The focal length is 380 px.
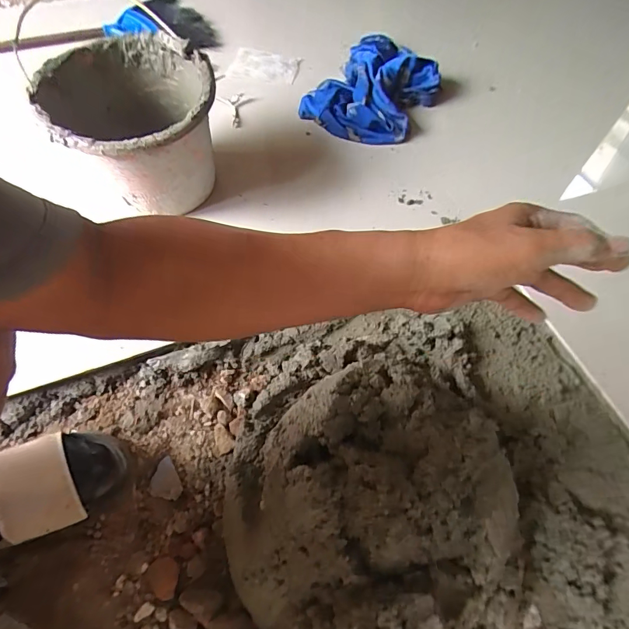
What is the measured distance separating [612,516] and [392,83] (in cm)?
80.4

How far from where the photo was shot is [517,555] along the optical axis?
423mm

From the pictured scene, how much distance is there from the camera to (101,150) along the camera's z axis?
49.0 centimetres

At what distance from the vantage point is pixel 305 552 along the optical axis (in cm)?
37.0

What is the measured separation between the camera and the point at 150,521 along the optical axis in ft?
1.557

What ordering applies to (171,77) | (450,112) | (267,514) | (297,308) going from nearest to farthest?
(297,308) < (267,514) < (171,77) < (450,112)

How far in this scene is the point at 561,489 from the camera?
481mm

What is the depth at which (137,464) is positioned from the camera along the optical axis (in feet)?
1.619

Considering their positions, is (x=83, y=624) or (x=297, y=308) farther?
(x=83, y=624)

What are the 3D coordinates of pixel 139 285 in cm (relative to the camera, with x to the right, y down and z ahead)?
(-10.7, -1.8, 23.1)

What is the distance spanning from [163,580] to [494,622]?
0.361 m

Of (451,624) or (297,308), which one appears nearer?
(297,308)

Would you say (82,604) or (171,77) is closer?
(82,604)

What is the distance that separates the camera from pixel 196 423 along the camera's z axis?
0.524 meters

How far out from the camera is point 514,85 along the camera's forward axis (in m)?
0.843

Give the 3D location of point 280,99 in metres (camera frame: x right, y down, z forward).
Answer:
(-0.076, -0.477, 0.841)

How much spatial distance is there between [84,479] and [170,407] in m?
0.126

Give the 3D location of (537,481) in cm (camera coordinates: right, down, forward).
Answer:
(28.3, 21.2, 48.0)

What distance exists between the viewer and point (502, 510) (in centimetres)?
37.0

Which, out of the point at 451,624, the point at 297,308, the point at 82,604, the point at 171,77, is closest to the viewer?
the point at 297,308

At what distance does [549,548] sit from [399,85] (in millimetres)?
825

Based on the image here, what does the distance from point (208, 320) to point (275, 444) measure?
212mm

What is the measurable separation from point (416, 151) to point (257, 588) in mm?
804
